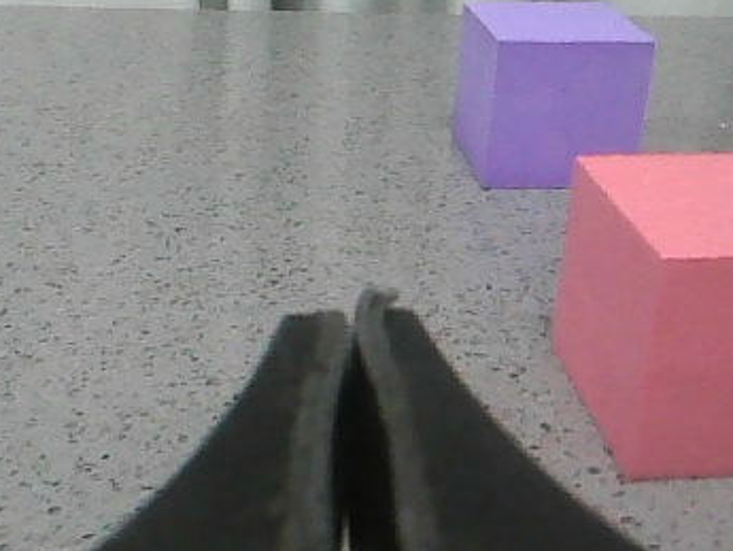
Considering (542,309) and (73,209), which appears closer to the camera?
(542,309)

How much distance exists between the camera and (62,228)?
35.7 cm

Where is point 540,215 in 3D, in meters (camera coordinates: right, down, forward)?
(0.064, -0.022, 0.383)

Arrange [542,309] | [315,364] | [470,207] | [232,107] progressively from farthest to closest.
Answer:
1. [232,107]
2. [470,207]
3. [542,309]
4. [315,364]

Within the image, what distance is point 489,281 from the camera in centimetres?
33.8

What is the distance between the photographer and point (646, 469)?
256 millimetres

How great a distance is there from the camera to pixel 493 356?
0.300m

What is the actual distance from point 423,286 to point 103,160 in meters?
0.153

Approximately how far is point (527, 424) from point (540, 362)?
29mm

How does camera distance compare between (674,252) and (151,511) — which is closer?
(151,511)

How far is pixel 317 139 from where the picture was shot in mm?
441

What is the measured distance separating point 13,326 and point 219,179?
118 mm

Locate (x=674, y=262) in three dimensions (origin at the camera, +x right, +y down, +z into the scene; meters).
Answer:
(0.067, -0.003, 0.231)

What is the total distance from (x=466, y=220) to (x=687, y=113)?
0.565 feet

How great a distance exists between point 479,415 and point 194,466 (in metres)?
0.026

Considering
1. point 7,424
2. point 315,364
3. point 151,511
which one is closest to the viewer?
point 151,511

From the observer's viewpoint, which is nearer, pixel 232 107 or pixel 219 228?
pixel 219 228

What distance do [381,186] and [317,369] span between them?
0.298 meters

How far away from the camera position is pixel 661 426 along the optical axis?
0.824 ft

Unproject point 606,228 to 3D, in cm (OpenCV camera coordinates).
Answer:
(6.0, -1.2, 26.1)

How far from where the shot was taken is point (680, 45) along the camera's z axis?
59.3 centimetres

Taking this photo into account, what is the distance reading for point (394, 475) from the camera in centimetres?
8.6

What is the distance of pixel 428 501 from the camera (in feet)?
0.262
